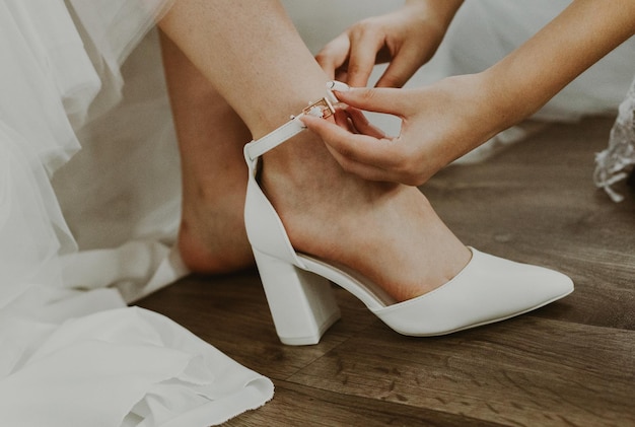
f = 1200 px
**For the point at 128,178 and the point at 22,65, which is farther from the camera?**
point at 128,178

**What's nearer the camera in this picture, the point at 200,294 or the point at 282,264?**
point at 282,264

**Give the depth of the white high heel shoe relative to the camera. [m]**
0.859

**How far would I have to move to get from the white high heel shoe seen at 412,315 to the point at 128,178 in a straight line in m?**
0.388

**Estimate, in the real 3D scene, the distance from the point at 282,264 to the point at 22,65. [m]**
0.237

